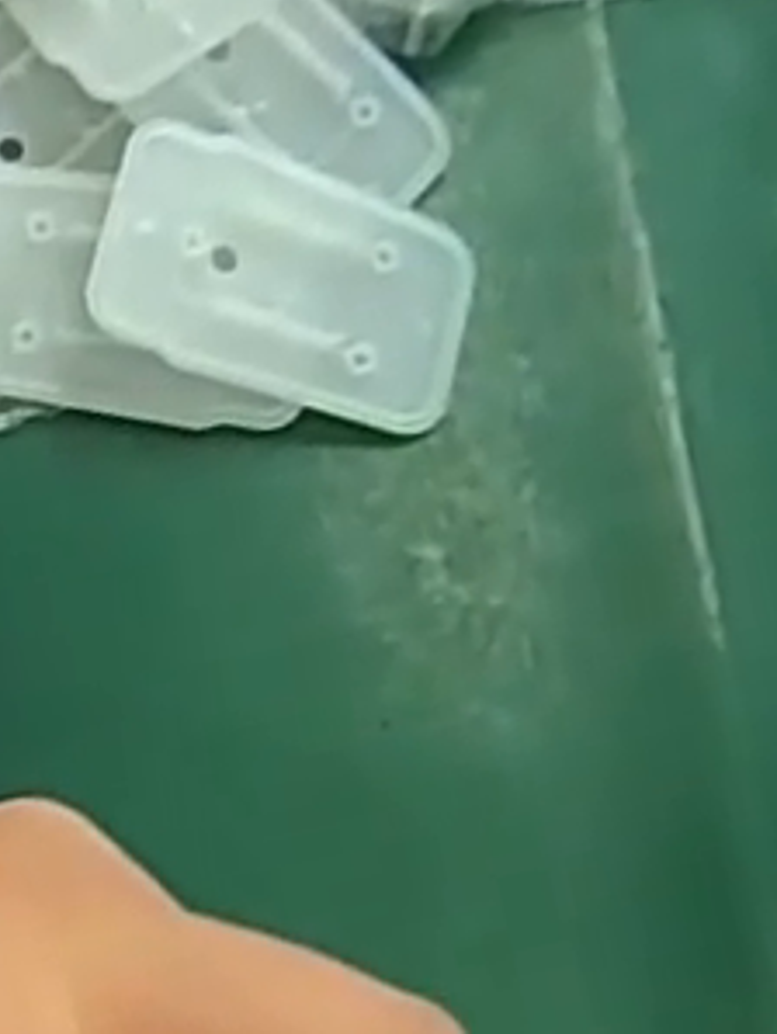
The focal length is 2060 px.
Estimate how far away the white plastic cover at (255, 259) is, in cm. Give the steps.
Edges: (102, 220), (462, 333)
True size ≈ 6.8 cm
Apparent size = √((462 - 102)² + (333 - 220)²) = 377 px
Depth = focal length · true size / apparent size = 2060 · 6.8 / 377 = 37.2 cm
